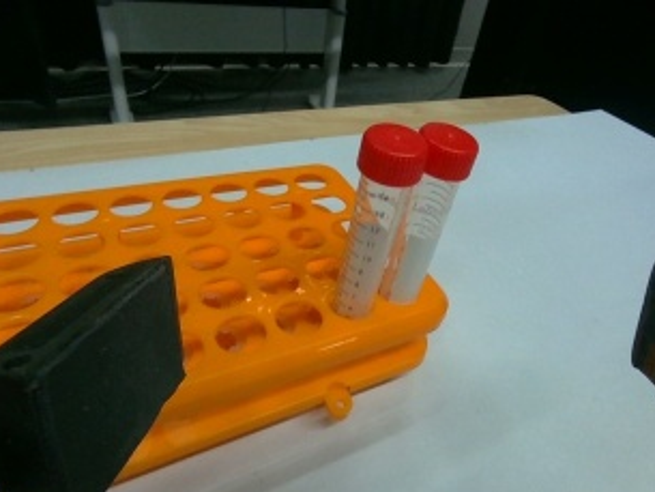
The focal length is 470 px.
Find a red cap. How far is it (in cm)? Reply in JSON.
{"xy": [391, 145], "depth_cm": 13.9}
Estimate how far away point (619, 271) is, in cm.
32.2
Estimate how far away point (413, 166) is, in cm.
13.9
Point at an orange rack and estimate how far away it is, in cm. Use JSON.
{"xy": [248, 228], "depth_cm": 21.5}
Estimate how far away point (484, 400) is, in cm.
22.1
